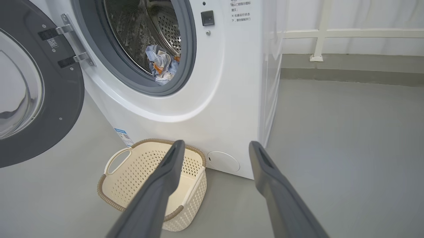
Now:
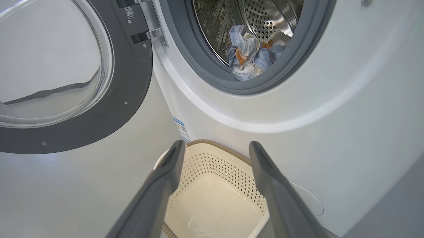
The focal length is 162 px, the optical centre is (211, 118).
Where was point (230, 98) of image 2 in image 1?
[157, 100]
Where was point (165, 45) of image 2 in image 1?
[93, 65]
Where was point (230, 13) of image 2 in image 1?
[148, 32]
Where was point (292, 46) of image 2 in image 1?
[182, 60]
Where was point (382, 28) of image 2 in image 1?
[218, 47]
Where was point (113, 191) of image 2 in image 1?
[65, 214]
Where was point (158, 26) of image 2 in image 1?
[84, 50]
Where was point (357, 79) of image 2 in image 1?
[217, 74]
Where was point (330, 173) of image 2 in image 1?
[227, 134]
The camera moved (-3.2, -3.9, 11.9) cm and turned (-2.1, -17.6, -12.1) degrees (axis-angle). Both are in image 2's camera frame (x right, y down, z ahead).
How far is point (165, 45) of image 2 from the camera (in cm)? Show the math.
Same point in image 1: (93, 65)
Lens distortion: small
With the camera's turn undone = (93, 65) rotated by (2.1, 17.6, 12.1) degrees = (167, 50)
Shift in y = 50 - 45 = 5 px, too small to triangulate
Estimated depth ≈ 40.2 cm
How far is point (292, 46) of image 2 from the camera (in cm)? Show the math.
Same point in image 1: (182, 60)
Lens distortion: small
With the camera's turn undone = (182, 60) rotated by (2.1, 17.6, 12.1) degrees = (246, 53)
Shift in x = 246 - 292 = -46 px
Pixels from centre = 246 - 211 = 35 px
Depth = (focal length × move right - pixels from centre × move ahead) / shift = (162 × (-3.2) - 35 × 11.9) / (-46) = (-518.4 - 416.5) / (-46) = -934.9 / (-46) = 20.3 cm
